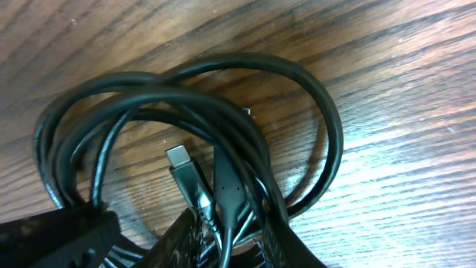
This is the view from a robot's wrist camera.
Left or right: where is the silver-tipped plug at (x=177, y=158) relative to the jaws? left
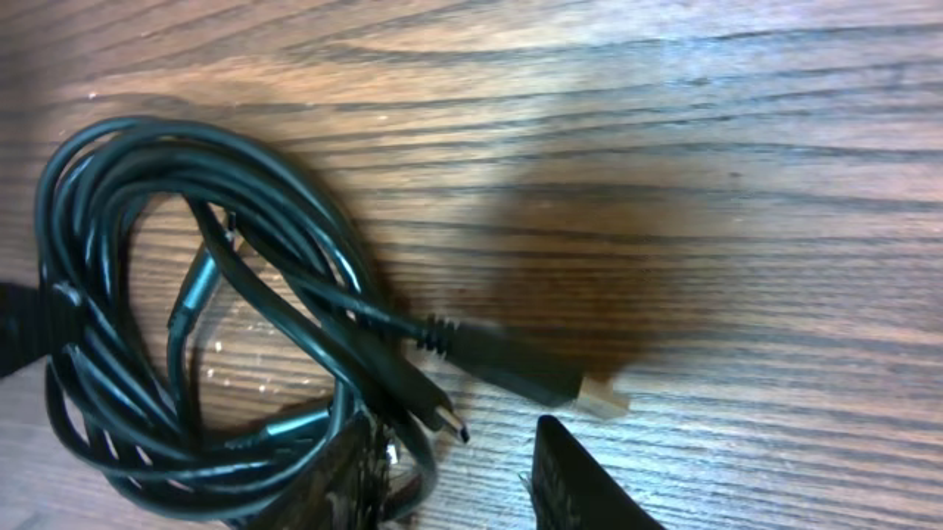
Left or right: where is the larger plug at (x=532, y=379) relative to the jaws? right
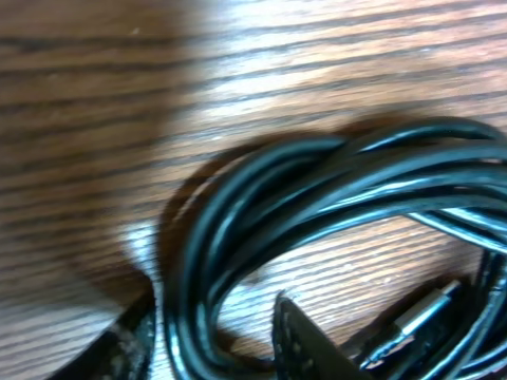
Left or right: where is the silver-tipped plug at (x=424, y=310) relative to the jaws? right
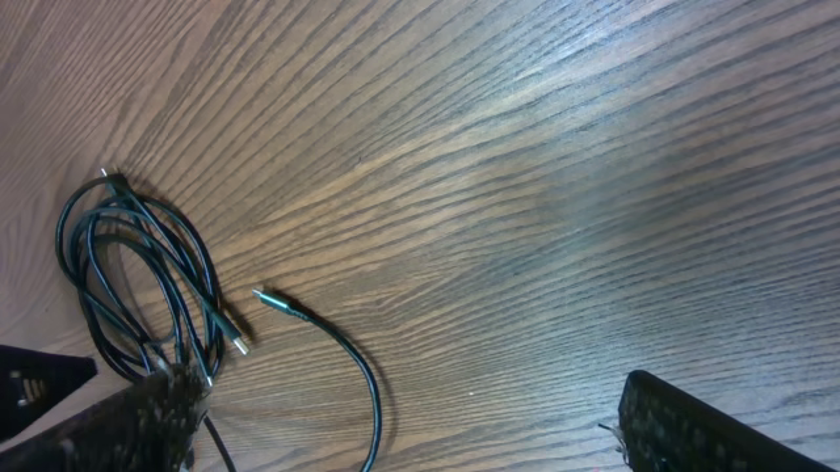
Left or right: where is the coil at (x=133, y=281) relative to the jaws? left
